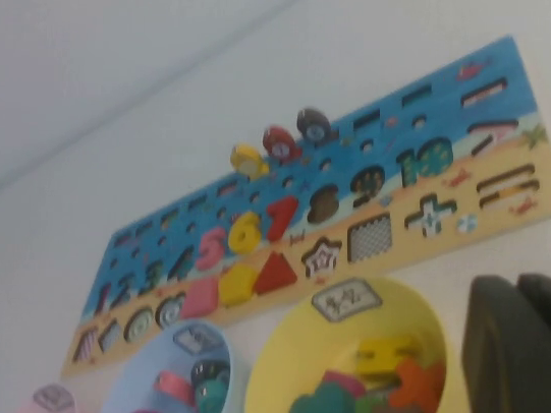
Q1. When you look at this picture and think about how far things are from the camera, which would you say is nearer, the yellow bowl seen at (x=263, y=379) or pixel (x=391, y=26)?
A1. The yellow bowl seen at (x=263, y=379)

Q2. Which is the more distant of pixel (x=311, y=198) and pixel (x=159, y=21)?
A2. Pixel (x=159, y=21)

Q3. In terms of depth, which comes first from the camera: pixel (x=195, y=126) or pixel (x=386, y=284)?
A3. Pixel (x=386, y=284)

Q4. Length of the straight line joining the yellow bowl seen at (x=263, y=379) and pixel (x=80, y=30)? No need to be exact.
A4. 62 centimetres

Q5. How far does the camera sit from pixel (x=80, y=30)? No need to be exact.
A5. 81 centimetres

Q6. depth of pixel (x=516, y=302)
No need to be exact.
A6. 10 centimetres

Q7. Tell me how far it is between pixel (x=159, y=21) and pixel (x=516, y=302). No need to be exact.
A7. 77 centimetres

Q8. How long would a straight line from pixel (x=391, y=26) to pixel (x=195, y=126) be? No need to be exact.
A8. 27 centimetres

